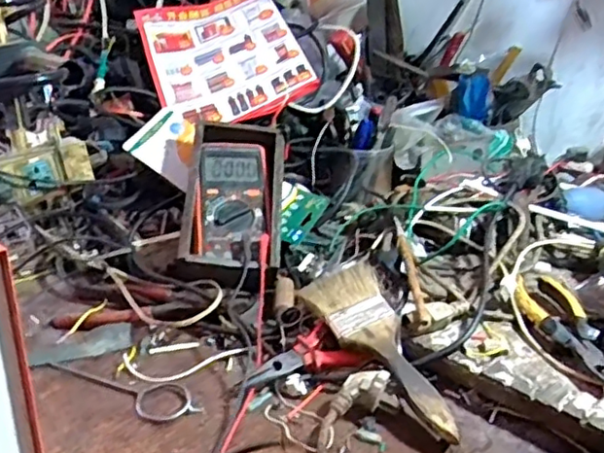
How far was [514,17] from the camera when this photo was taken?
3.783 ft

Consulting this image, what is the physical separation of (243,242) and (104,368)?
0.194 metres

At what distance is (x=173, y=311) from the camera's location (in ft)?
2.135

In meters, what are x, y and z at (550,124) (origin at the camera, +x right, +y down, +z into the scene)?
(0.438, -0.180, 1.130)

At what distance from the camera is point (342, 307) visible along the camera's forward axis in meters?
0.594

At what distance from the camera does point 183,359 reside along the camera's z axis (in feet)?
2.010

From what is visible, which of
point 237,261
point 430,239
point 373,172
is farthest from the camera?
point 373,172

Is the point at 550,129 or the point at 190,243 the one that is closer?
the point at 190,243

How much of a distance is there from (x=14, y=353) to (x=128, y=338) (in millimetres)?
263

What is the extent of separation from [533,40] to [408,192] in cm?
51.3

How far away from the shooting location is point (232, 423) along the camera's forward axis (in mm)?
519

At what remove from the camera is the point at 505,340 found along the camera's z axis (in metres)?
0.584

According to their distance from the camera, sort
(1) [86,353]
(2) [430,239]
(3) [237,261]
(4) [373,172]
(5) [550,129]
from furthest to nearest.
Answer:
(5) [550,129] > (4) [373,172] > (2) [430,239] > (3) [237,261] > (1) [86,353]

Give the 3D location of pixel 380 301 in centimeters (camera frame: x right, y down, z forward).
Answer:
(7.4, 7.0, 59.8)

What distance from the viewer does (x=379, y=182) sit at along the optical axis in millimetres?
940

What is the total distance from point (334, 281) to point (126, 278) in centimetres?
23.3

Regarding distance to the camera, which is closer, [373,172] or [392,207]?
[392,207]

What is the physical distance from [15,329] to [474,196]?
58.6 centimetres

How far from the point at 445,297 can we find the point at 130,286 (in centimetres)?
33.1

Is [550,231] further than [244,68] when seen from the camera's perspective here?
No

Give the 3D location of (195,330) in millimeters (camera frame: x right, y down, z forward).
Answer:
(-108, 104, 646)

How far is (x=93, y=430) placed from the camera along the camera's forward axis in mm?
519

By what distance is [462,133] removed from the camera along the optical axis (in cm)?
100.0
